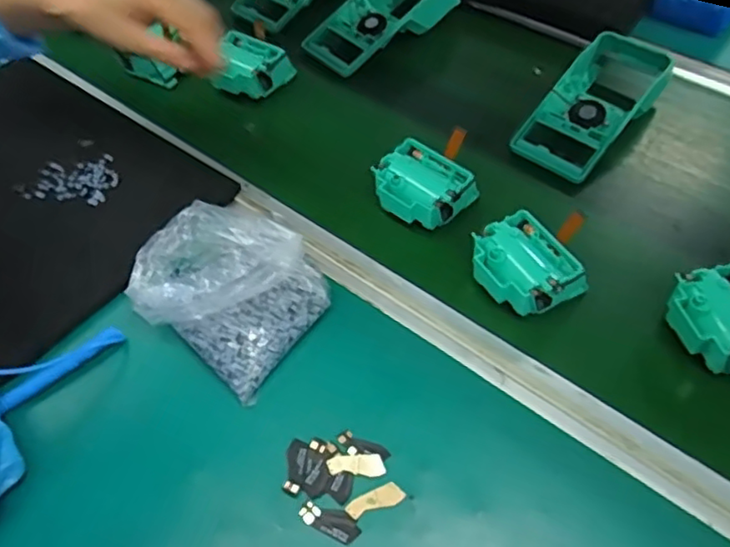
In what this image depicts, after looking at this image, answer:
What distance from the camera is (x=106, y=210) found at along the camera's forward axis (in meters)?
0.560

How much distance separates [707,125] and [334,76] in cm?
39.5

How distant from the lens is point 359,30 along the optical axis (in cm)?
72.1

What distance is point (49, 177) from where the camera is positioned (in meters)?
0.575

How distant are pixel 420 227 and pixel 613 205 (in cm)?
17.5

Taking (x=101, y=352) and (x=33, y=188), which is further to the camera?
(x=33, y=188)

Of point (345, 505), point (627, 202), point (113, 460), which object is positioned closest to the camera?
point (345, 505)

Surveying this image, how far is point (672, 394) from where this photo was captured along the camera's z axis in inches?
18.20

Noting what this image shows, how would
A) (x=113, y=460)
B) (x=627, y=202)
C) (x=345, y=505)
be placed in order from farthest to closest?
(x=627, y=202) > (x=113, y=460) > (x=345, y=505)

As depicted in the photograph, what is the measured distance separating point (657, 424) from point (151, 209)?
0.458 metres

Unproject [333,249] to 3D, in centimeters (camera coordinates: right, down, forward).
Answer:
(-2.7, -2.0, 53.2)

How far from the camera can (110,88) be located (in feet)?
2.285

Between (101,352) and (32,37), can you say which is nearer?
(101,352)

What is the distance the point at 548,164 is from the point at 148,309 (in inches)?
15.04

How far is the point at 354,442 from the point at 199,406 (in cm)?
12.5

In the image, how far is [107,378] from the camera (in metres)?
0.466

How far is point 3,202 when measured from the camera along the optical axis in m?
0.558

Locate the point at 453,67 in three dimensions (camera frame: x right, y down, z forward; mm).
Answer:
(99, -232, 697)

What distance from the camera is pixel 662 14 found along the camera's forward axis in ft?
2.418

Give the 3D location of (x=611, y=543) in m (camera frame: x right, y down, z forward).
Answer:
(0.154, 0.169, 0.388)

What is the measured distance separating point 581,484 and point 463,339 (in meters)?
0.128

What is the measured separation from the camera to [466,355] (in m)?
0.465

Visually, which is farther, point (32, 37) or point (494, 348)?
point (32, 37)
